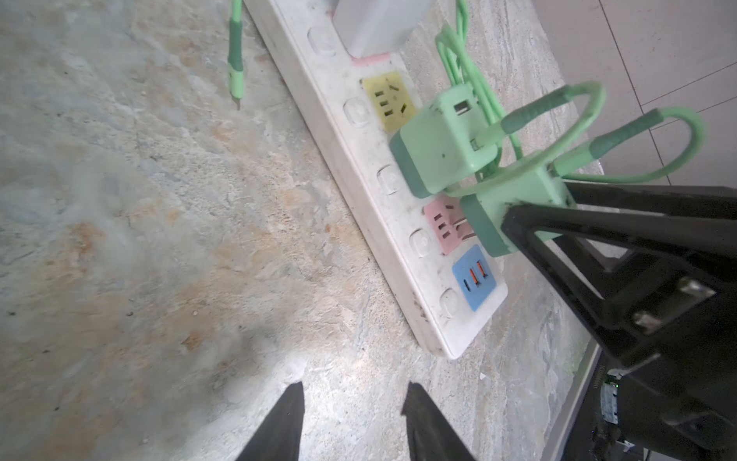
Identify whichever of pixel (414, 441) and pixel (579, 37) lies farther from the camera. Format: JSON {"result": "pixel (579, 37)"}
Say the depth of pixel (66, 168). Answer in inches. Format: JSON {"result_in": 4.4}
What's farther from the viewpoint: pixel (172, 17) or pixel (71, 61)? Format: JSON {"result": "pixel (172, 17)"}
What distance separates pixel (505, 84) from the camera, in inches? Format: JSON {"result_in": 12.8}
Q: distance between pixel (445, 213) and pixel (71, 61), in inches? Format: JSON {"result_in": 8.4}
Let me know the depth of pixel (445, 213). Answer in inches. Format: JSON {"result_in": 7.3}
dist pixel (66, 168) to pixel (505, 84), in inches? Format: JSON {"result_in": 15.2}
